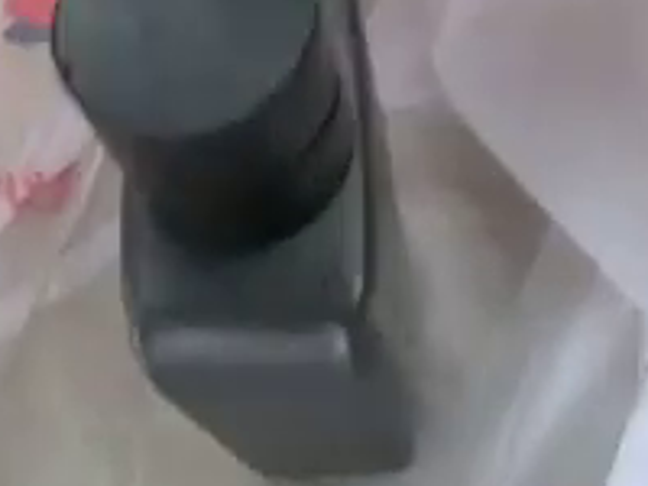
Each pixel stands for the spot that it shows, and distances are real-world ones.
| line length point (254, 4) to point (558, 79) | 10.9 centimeters. |
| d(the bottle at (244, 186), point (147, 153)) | 1.4 centimeters. |
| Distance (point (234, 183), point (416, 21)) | 13.7 centimeters. |
